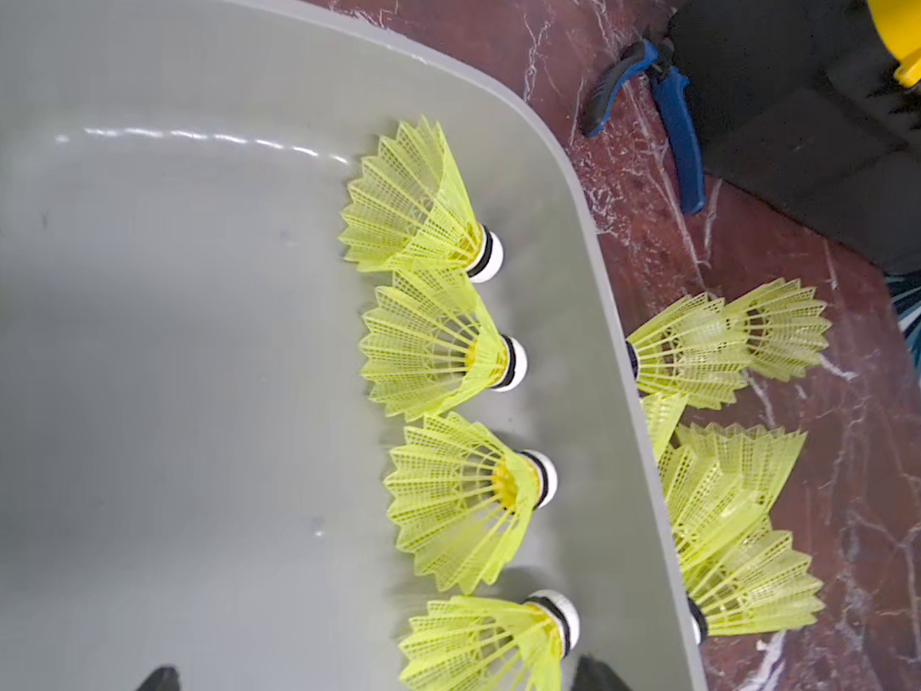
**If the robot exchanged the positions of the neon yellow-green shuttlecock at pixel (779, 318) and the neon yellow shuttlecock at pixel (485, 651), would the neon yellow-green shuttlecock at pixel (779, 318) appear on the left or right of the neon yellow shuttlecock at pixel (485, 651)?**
left

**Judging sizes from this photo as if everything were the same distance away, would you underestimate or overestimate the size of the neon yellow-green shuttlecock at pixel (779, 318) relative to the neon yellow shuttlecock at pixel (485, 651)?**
underestimate

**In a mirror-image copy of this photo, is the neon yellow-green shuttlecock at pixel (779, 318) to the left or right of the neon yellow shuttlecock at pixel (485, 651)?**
left

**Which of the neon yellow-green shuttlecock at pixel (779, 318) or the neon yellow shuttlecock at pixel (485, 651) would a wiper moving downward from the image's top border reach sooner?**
the neon yellow-green shuttlecock

